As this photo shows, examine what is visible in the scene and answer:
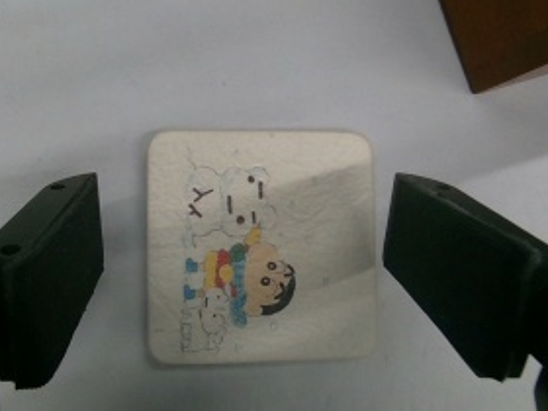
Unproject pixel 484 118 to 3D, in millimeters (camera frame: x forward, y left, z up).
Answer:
(128, -59, 25)

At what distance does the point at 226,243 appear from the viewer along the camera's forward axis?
0.355 ft

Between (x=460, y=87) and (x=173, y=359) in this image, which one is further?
(x=460, y=87)

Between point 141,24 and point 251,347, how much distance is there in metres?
0.089

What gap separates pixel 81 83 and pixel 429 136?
96 mm

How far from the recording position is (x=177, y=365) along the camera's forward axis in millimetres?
107

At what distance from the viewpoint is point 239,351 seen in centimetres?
10.7

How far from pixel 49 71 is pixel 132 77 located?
21mm

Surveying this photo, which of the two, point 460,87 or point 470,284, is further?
point 460,87

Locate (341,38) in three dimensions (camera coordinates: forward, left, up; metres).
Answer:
(0.120, -0.018, 0.046)

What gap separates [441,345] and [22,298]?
10.8 cm

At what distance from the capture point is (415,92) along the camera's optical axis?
124 mm

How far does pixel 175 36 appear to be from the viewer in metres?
0.110

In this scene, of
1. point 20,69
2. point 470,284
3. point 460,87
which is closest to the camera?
point 470,284

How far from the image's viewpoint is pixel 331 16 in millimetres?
119

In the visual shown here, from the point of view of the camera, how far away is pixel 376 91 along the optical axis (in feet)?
0.398

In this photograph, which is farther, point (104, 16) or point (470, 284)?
point (104, 16)

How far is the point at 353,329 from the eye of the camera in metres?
0.113

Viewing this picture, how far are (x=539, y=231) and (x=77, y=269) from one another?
4.85 inches

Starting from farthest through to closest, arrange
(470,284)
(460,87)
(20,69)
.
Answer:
1. (460,87)
2. (20,69)
3. (470,284)

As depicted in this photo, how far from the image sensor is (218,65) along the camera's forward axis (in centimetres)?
11.2

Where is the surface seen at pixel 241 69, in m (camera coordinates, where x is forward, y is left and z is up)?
(0.114, 0.009, 0.037)

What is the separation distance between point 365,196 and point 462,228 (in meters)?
0.046
